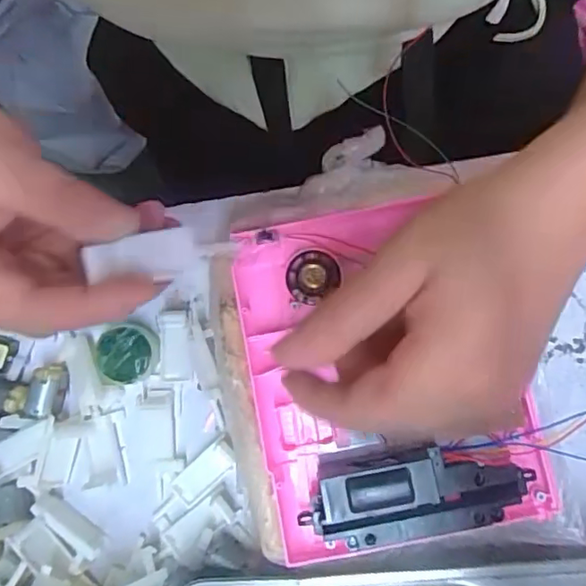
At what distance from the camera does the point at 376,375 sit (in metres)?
0.192

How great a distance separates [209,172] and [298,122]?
107 millimetres

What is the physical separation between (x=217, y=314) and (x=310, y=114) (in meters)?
0.174

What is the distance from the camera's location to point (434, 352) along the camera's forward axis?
0.590 ft

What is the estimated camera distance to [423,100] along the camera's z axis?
370mm

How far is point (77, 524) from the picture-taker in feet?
0.978

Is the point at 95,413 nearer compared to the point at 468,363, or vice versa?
the point at 468,363

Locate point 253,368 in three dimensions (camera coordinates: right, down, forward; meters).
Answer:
(-0.019, 0.037, 0.271)

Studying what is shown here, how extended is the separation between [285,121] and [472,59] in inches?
5.59

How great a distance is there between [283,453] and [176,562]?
0.300 ft

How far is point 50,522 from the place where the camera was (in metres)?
0.292

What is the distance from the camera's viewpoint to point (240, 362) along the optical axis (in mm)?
275

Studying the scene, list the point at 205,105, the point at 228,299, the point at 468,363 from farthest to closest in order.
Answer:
the point at 205,105 > the point at 228,299 > the point at 468,363

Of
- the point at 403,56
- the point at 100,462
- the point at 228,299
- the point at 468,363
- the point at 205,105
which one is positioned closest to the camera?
the point at 468,363

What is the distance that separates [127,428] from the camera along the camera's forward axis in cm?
31.5

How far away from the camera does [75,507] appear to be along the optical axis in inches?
12.21

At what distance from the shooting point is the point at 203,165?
0.453m

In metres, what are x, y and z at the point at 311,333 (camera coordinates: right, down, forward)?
(0.007, 0.014, 0.196)

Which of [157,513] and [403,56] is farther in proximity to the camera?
[403,56]

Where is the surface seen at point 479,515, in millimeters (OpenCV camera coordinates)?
(84, 100, 245)

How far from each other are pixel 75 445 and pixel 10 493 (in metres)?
0.039

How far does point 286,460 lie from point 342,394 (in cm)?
9.1

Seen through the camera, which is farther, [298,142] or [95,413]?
[298,142]
